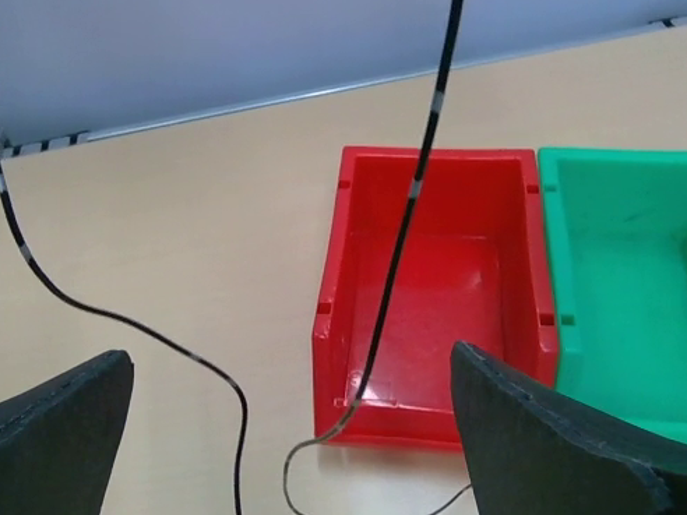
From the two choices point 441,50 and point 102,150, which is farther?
point 441,50

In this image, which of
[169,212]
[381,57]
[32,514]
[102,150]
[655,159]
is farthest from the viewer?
[381,57]

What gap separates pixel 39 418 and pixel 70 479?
0.064 ft

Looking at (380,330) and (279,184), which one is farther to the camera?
(279,184)

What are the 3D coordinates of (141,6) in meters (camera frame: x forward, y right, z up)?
(0.485, -0.178, 0.222)

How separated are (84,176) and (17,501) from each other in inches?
17.72

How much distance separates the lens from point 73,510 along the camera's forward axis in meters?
0.105

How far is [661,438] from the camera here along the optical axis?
85mm

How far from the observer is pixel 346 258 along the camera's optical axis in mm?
333

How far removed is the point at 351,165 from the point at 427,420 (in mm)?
162

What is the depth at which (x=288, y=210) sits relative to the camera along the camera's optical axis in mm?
442

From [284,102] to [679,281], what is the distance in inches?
13.97

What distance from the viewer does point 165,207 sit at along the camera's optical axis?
45.3 centimetres

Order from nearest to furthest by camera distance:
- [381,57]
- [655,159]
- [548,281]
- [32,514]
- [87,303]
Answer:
[32,514] < [548,281] < [655,159] < [87,303] < [381,57]

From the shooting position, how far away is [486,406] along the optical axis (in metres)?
0.120

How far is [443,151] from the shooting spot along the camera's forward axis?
14.07 inches

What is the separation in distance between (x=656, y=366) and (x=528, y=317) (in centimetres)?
10.5

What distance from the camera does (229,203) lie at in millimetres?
451

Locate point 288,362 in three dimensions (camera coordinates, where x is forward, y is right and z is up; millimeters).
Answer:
(360, -36, -69)

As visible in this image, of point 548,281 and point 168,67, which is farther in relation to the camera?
point 168,67

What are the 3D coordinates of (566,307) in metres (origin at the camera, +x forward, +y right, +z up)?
(0.283, 0.112, -0.025)

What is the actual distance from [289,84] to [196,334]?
0.301 m

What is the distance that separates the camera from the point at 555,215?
31.8 centimetres
